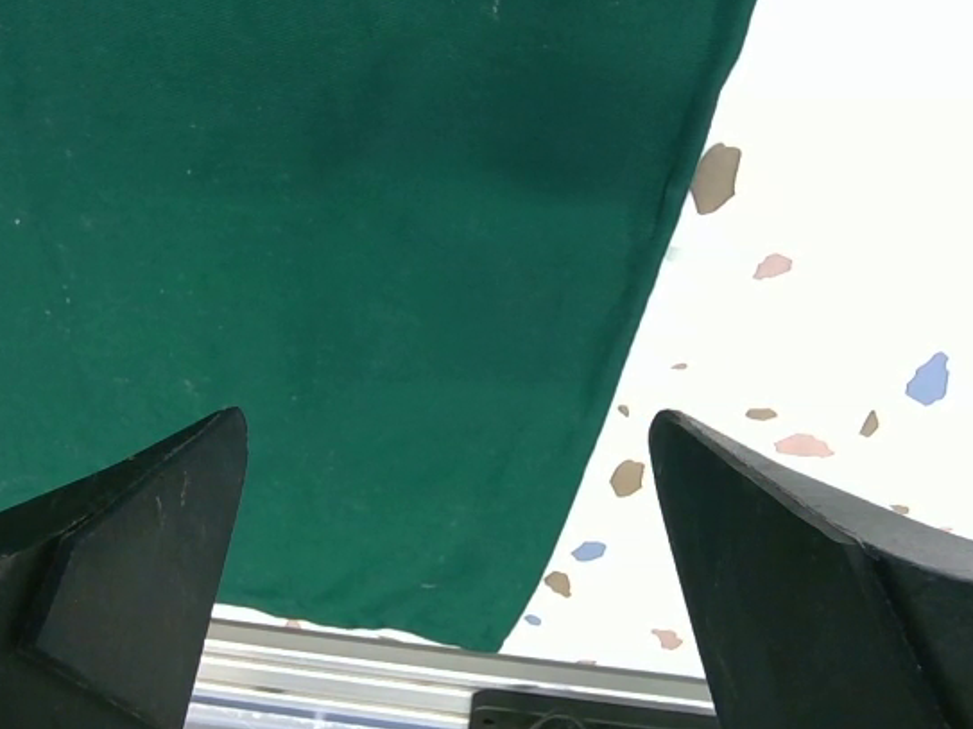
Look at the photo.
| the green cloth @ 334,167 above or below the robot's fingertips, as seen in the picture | above |
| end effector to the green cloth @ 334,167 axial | 7.9 centimetres |
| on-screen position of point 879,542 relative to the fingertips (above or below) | below |
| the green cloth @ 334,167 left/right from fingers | 3.2 centimetres left |
